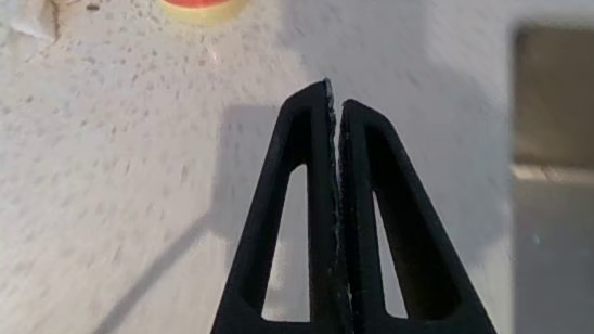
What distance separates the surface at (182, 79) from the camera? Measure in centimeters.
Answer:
I'd say 30.0 centimeters.
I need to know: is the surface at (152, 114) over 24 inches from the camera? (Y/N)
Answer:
N.
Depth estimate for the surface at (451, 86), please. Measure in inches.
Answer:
Somewhere near 12.1 inches.
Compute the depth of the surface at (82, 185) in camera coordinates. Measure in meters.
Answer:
About 0.284 meters from the camera.
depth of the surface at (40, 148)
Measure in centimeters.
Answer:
28.8 centimeters.
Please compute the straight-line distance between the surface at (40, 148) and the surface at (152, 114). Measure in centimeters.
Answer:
Best guess: 4.8 centimeters.
